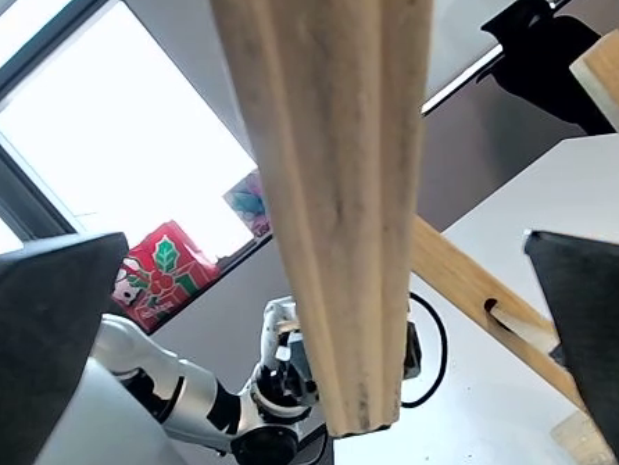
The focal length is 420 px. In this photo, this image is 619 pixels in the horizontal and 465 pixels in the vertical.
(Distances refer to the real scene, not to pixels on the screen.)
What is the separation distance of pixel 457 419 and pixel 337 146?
0.460 m

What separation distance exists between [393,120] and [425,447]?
0.463 metres

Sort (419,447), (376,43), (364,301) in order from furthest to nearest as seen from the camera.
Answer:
(419,447) > (364,301) > (376,43)

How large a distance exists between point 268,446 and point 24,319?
45.5 centimetres

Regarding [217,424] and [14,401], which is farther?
[217,424]

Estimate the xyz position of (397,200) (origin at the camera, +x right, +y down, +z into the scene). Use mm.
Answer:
(14, -5, 65)

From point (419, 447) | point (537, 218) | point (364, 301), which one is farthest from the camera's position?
point (537, 218)

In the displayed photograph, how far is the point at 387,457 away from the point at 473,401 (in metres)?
0.113

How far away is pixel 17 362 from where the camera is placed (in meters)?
0.061

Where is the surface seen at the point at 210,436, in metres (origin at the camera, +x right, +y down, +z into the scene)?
(-0.109, 0.224, 0.466)

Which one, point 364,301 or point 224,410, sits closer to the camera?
point 364,301

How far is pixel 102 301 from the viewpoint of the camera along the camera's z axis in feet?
0.269

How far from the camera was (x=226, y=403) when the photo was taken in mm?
475

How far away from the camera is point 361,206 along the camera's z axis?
0.213 ft

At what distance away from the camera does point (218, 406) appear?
18.43 inches

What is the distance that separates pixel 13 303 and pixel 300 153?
47 mm

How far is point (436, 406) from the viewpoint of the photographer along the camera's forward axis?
0.483 meters

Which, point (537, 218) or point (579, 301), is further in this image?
point (537, 218)

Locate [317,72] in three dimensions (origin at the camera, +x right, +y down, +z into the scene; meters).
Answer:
(0.001, -0.022, 0.057)

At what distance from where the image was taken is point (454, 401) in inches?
18.47

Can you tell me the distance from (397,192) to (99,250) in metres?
0.059

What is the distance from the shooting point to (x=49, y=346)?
67 mm

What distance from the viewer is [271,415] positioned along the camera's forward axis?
46.0cm
